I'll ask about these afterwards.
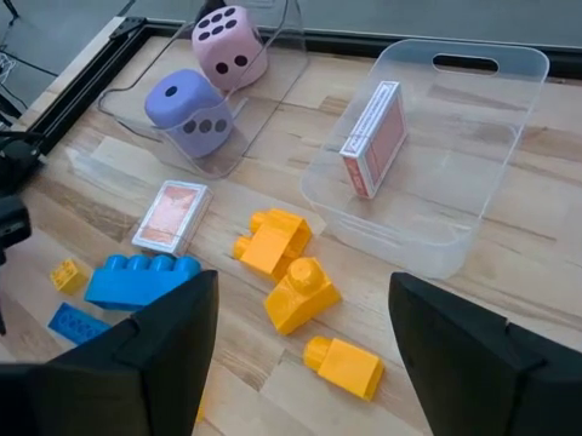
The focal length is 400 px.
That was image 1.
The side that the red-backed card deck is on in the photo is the left.
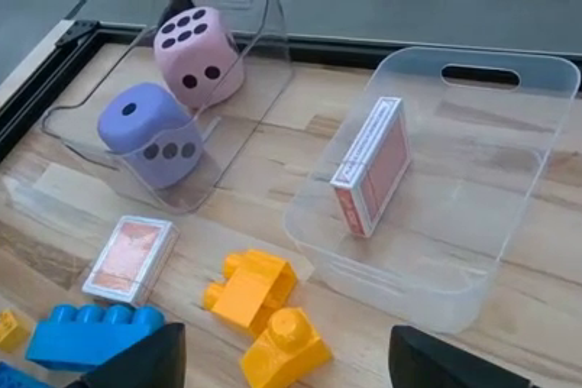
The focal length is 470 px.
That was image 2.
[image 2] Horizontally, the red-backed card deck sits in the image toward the left.
